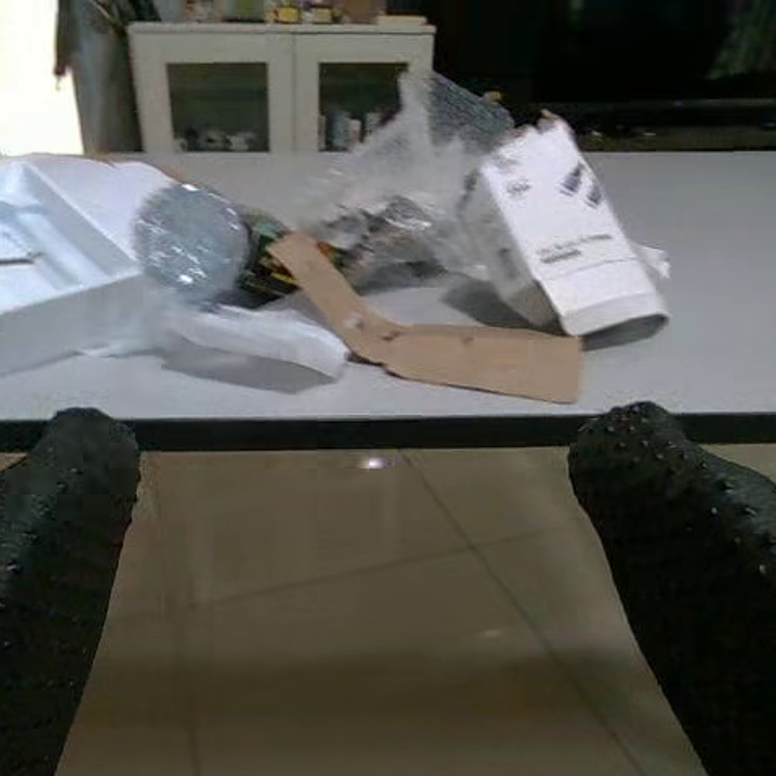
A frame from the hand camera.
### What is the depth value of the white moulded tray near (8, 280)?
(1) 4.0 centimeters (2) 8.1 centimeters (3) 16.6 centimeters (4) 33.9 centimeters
(4)

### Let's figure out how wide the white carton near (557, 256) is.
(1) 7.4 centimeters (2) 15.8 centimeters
(1)

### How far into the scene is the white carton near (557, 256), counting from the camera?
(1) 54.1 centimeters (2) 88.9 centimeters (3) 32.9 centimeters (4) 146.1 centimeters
(3)

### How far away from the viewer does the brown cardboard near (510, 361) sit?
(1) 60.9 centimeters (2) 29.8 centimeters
(2)

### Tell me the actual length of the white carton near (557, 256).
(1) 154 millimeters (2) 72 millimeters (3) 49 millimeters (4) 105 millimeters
(4)

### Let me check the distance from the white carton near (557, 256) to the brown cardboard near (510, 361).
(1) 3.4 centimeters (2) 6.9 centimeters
(2)

